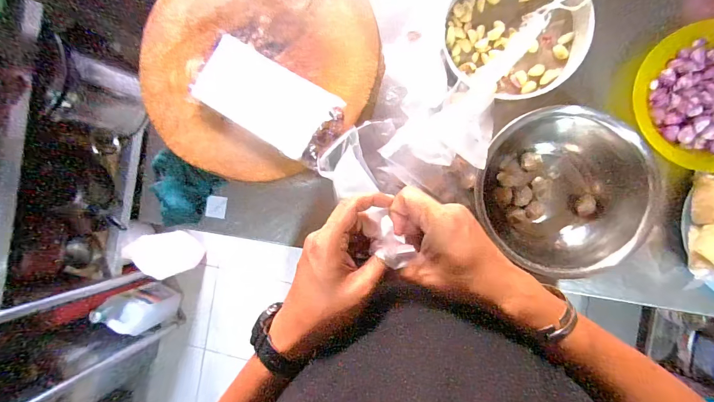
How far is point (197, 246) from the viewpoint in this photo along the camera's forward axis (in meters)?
1.588

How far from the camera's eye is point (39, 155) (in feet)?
3.267

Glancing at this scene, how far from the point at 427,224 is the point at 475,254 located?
0.052 m

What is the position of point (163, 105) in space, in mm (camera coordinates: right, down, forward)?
(-315, -156, 554)

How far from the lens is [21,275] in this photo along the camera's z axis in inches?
39.08

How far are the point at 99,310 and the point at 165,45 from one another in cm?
113.1

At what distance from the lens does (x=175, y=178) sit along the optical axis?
0.638 metres

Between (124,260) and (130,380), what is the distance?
504mm

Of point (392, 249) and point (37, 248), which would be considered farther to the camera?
point (37, 248)

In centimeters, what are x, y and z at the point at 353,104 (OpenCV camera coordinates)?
(-0.4, -14.5, 50.6)

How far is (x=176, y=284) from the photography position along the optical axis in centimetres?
149.7

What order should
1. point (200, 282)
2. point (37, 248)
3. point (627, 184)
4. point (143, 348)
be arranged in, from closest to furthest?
point (627, 184) < point (37, 248) < point (143, 348) < point (200, 282)

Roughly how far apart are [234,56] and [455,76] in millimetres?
346

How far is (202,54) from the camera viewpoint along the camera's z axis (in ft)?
1.784

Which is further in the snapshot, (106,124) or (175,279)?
(175,279)

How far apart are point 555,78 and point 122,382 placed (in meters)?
1.737

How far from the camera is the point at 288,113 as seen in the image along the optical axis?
51.3cm

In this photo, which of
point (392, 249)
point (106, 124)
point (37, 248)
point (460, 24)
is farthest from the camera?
point (106, 124)

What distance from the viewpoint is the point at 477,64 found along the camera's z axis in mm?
552

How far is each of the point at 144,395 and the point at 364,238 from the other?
1.664 metres

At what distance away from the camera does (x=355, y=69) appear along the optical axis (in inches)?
20.24

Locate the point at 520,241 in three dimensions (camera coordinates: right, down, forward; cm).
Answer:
(25.9, 6.3, 52.7)

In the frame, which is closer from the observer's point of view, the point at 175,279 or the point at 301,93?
the point at 301,93
